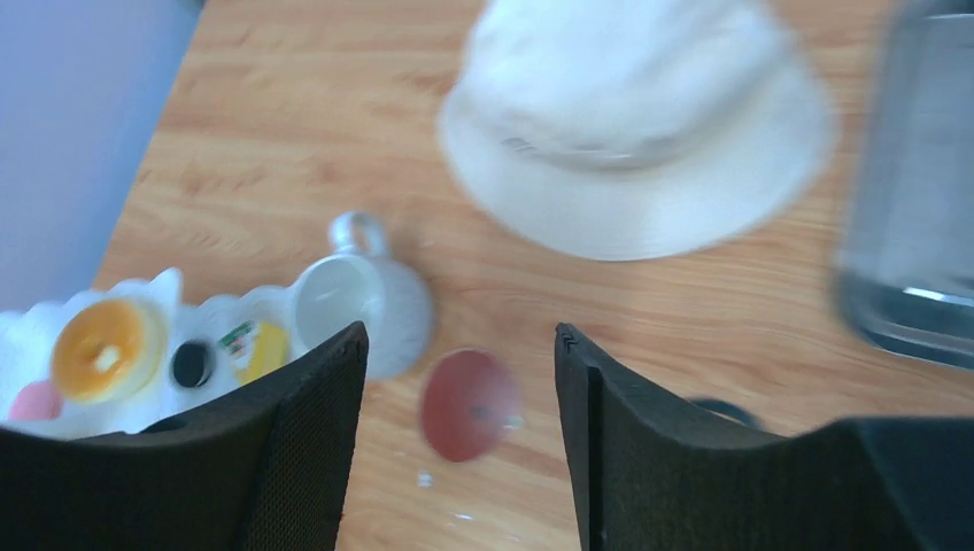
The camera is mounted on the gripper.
If this picture were rotated 180 degrees, would the round orange pastry end up to the right or left of the white mug?
A. left
B. right
=> B
If a detector's box slid from the handle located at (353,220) onto the round orange pastry by mistake, did it slide left or right?
A. left
B. right
=> A
